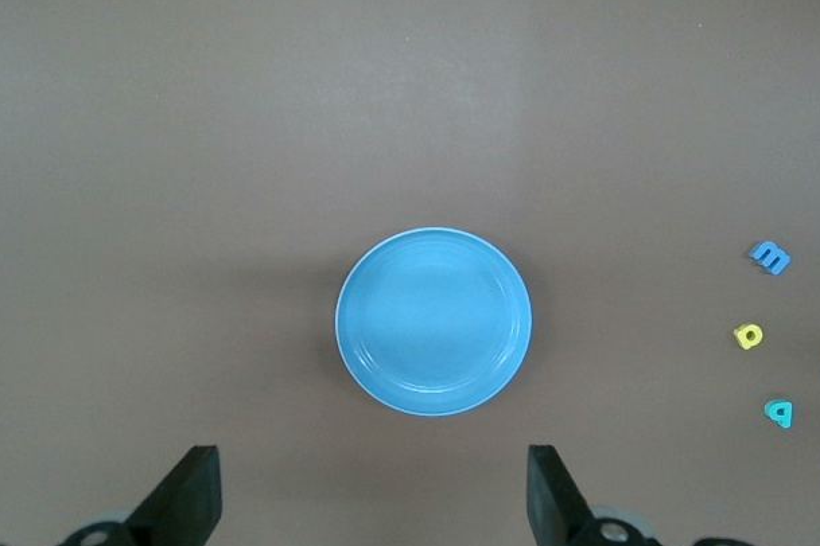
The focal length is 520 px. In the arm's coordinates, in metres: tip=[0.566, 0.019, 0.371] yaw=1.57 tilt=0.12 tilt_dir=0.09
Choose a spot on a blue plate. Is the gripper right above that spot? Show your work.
Blue plate: at (432, 315)
Where the gripper would land: (393, 249)
Gap right in the picture ≈ 0.038 m
Gap up in the picture ≈ -0.071 m
Picture right, in the arm's axes = (cos(yaw), sin(yaw)) = (cos(1.57), sin(1.57)) = (0.001, 1.000)
Picture up, in the arm's axes = (-sin(yaw), cos(yaw)) = (-1.000, 0.001)
Move = gap right × picture right + gap up × picture up = 0.038 × (0.001, 1.000) + (-0.071) × (-1.000, 0.001) = (0.071, 0.038) m
New position = tip + move = (0.566, 0.019) + (0.071, 0.038) = (0.637, 0.057) m
Length of the move = √(0.071² + 0.038²) = 0.081 m
Lined up (within 0.02 m)? 0.081 ≥ 0.02, so no
